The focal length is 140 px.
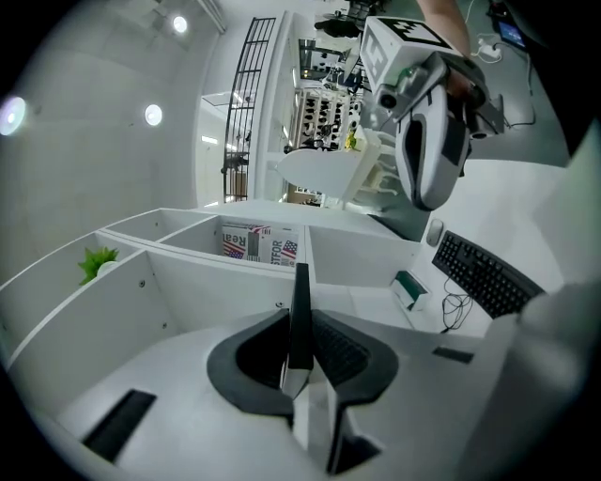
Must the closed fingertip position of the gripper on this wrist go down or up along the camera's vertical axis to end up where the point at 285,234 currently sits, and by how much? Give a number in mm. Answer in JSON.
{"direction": "up", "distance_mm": 72}

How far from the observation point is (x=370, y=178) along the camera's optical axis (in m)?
1.736

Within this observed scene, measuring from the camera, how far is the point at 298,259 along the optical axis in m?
0.263

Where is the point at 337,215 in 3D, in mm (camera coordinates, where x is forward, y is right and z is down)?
(1982, 542, -354)

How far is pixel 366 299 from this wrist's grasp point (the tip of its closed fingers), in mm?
564

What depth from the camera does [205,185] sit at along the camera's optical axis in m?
4.260

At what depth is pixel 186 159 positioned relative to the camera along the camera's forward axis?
3378mm

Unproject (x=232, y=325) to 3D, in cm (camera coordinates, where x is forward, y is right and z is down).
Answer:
(7.3, -4.0, 5.1)

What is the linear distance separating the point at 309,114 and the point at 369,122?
2086 millimetres

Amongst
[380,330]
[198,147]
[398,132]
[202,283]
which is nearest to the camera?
[380,330]

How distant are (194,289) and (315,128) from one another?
510.0cm

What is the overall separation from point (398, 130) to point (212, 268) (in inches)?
12.53

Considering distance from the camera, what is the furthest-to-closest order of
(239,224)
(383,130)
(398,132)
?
(383,130) → (239,224) → (398,132)

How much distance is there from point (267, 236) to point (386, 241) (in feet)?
1.475

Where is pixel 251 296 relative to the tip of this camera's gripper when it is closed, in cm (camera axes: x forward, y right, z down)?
(10.8, -8.8, 3.9)

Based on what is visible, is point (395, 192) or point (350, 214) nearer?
point (395, 192)

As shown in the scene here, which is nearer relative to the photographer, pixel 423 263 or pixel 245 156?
pixel 423 263

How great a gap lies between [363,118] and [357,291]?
4.502 m

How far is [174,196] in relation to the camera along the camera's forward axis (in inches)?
132.99

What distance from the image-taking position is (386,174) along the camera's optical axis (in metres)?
1.530

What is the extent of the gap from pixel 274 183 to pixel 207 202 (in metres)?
2.611

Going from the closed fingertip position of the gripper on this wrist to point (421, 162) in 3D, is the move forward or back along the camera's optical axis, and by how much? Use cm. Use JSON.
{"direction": "back", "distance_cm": 2.2}

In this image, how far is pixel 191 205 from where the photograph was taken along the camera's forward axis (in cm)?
406.6

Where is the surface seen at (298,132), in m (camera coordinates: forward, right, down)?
(4.097, -0.056, -3.608)

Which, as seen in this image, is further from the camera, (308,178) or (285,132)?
(285,132)

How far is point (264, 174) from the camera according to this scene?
155.43 inches

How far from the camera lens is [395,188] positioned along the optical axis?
1698mm
